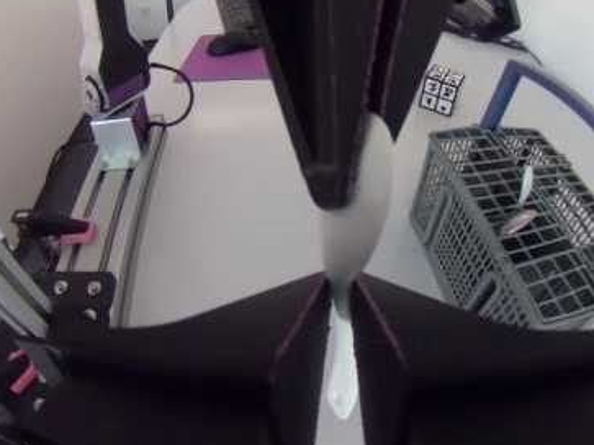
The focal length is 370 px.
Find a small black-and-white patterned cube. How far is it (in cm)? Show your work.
Pixel: (441, 89)
Opposite edges: (433, 112), (448, 68)
Size in pixels = sqrt((448 - 433)^2 + (112 - 68)^2) = 46 px
Physical size: about 8.0 cm
Depth = focal length * physical size / size in pixels = 370 * 8.0 / 46 = 64.3 cm
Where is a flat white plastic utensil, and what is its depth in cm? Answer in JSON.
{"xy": [352, 224], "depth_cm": 8.6}
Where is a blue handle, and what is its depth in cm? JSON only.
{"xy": [591, 115], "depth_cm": 22.7}
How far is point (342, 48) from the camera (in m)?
0.072
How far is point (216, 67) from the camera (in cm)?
68.2
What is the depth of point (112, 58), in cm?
33.6
